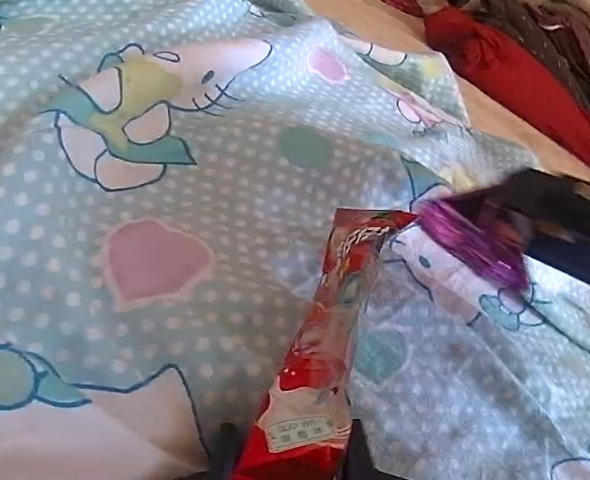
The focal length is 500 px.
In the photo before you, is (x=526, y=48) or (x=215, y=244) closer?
(x=215, y=244)

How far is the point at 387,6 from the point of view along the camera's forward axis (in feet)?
3.207

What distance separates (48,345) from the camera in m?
0.100

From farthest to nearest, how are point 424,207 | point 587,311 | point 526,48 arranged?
point 526,48, point 587,311, point 424,207

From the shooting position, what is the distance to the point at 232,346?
0.412 ft

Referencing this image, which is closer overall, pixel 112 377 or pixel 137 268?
pixel 112 377

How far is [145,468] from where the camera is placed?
3.58 inches

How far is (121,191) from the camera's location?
0.487 feet

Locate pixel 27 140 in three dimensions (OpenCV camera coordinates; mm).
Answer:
(-73, -30, 121)

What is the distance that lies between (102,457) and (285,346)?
6.0 cm

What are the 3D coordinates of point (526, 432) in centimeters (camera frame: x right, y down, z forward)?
(8.2, 6.5, 15.1)

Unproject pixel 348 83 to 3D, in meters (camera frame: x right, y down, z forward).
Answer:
(0.033, -0.099, 0.300)

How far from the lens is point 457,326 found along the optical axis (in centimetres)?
17.6

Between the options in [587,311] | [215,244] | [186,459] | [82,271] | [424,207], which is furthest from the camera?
[587,311]

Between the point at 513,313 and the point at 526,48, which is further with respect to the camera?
the point at 526,48

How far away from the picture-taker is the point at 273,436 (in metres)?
0.099

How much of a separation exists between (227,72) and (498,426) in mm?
180

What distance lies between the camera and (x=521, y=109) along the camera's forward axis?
684 millimetres

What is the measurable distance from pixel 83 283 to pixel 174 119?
0.091 meters

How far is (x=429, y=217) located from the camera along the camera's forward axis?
0.178 meters

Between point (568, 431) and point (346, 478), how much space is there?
0.422 ft

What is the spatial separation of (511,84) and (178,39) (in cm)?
61.7

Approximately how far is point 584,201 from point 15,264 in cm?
16.4
